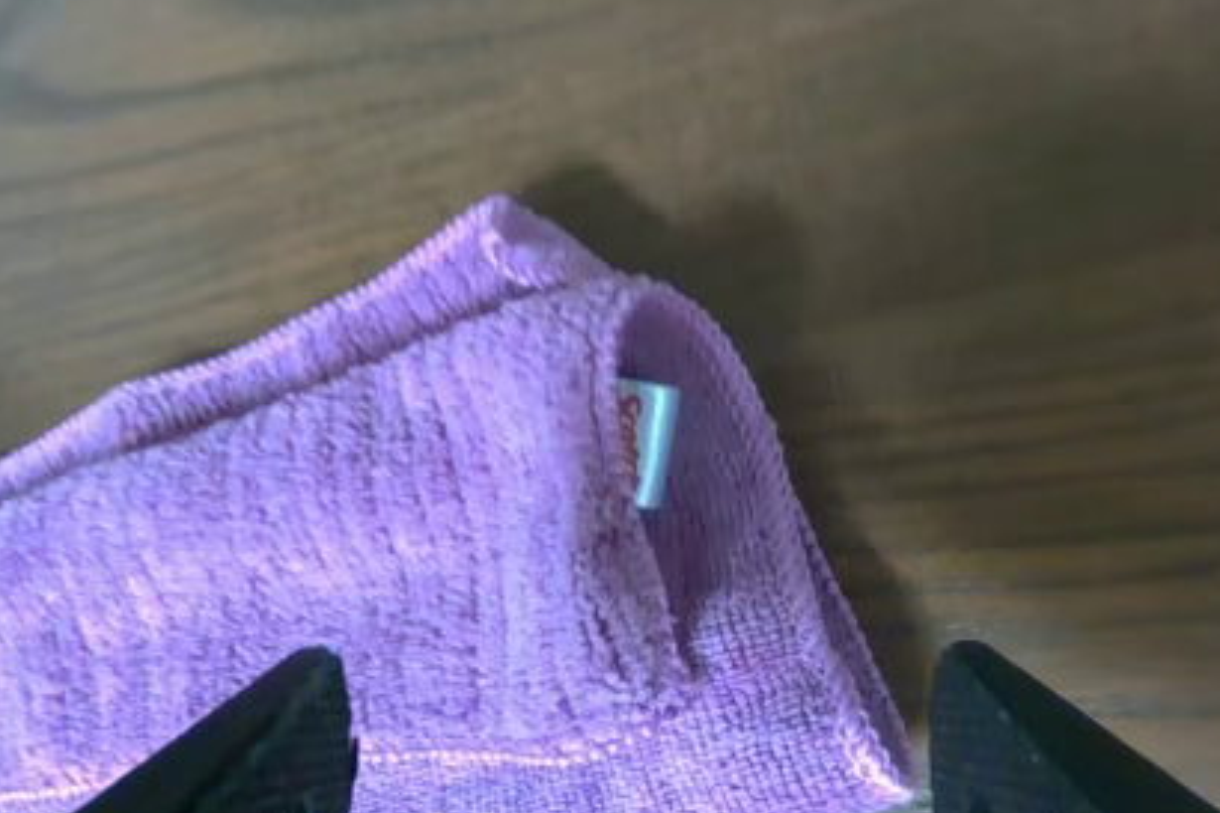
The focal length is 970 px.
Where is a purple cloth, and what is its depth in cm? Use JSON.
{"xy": [343, 489], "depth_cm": 16.4}
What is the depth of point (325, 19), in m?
0.217
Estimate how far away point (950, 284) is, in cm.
15.4
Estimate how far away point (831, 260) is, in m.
0.162
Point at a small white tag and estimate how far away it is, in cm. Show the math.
Pixel: (647, 400)
Opposite edges: (648, 382), (648, 507)
Apparent size = 507 - 382 = 125 px
Real size ~ 1.9 cm
Depth = focal length * real size / apparent size = 970 * 1.9 / 125 = 14.7 cm
